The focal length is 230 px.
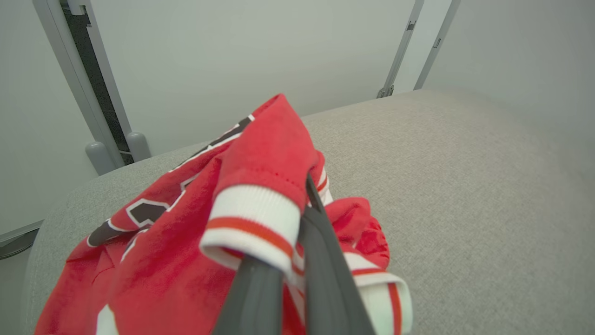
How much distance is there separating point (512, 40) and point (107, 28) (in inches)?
41.99

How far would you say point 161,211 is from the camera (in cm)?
13.0

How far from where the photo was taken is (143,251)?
0.105 m

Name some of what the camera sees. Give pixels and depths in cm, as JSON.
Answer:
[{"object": "soft red clothing", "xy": [154, 261], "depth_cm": 10.7}]

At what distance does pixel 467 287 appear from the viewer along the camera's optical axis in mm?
198

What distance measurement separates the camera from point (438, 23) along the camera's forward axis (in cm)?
84.5

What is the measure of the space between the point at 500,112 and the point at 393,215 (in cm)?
57.2

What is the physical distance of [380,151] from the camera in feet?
1.149

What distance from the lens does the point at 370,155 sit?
340 mm

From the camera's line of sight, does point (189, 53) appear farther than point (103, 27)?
Yes

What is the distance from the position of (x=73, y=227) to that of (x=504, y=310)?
421 millimetres

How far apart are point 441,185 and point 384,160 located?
0.081 m

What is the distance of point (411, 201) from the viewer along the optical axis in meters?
0.272

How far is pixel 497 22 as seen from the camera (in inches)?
27.01

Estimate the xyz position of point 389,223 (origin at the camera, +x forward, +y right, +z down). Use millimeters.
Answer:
(243, 102, 62)

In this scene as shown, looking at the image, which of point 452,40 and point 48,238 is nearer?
point 48,238

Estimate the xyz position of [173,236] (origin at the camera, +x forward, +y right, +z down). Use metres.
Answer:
(0.106, -0.057, 0.033)

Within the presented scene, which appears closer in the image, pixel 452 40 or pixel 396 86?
pixel 452 40
